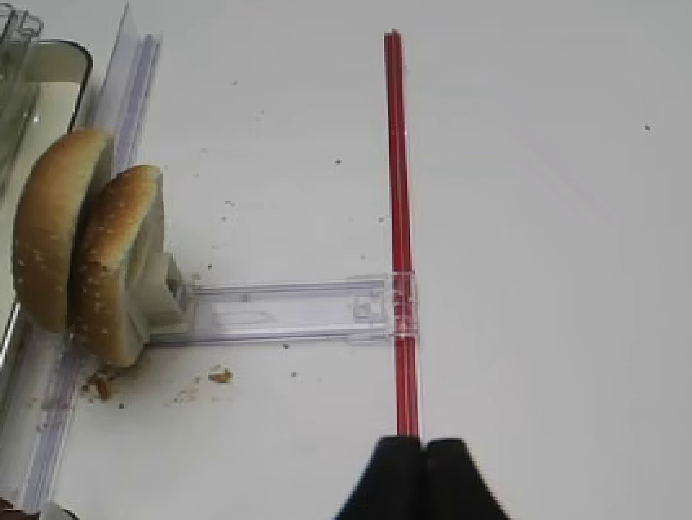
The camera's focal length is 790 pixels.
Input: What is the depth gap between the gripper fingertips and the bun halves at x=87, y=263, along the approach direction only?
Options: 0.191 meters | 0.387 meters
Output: 0.191 meters
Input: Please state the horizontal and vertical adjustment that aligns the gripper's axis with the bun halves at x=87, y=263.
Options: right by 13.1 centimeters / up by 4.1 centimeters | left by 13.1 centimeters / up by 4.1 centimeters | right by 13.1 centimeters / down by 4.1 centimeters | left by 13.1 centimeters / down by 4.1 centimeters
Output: left by 13.1 centimeters / down by 4.1 centimeters
